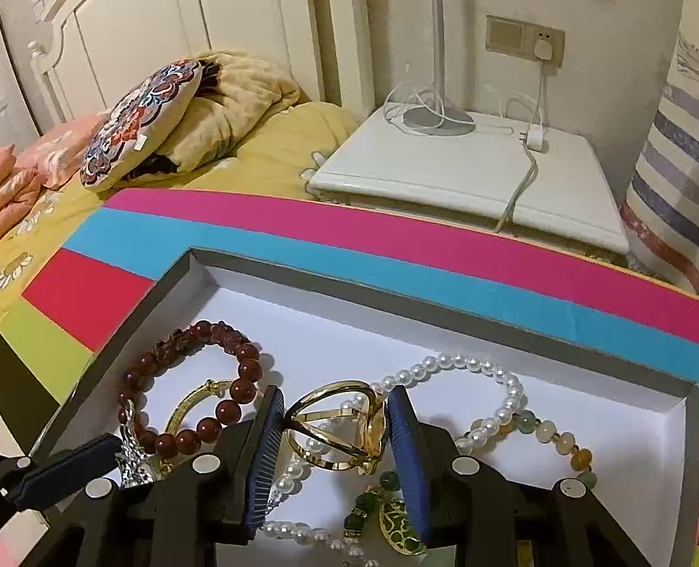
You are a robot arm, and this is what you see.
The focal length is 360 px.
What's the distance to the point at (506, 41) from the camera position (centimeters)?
60.2

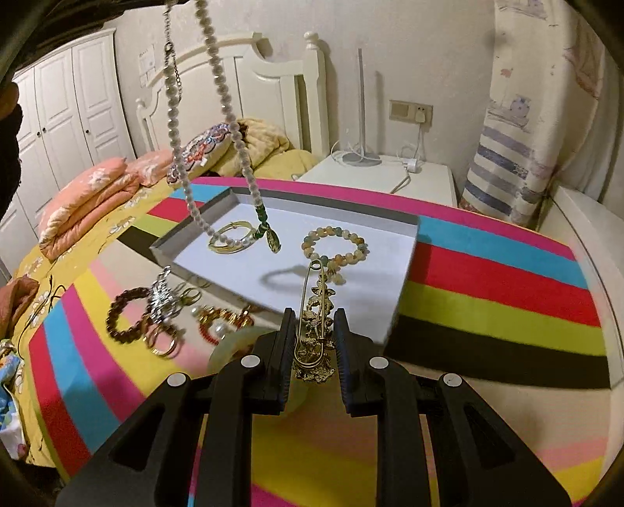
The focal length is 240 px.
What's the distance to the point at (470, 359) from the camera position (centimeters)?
15.5

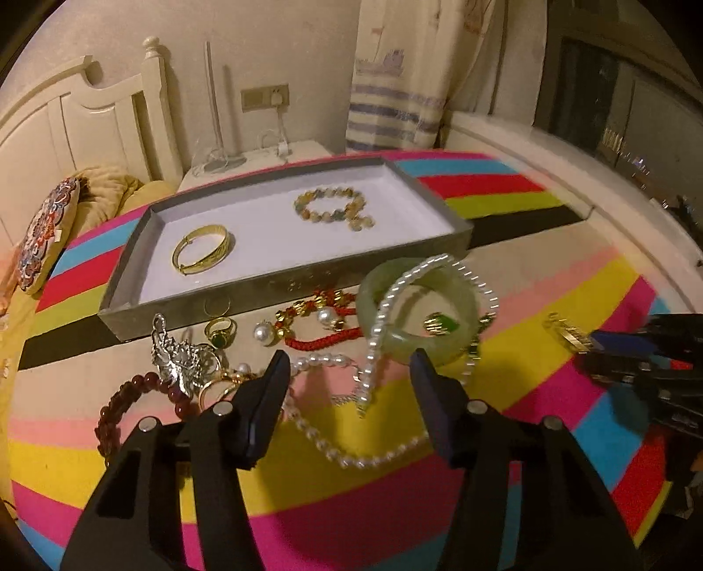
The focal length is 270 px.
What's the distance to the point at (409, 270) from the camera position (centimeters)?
16.0

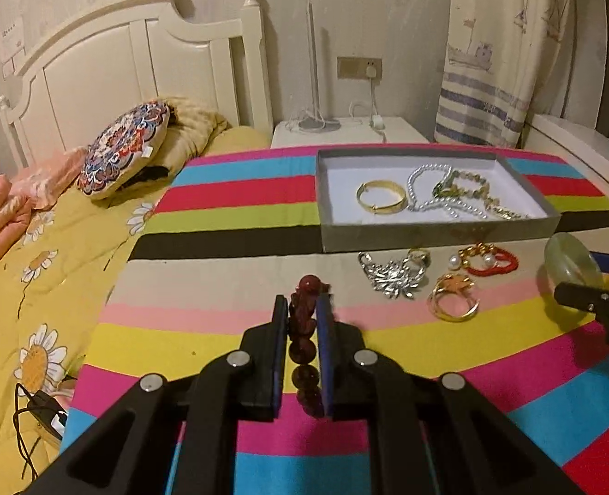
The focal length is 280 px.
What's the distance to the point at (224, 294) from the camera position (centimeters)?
23.5

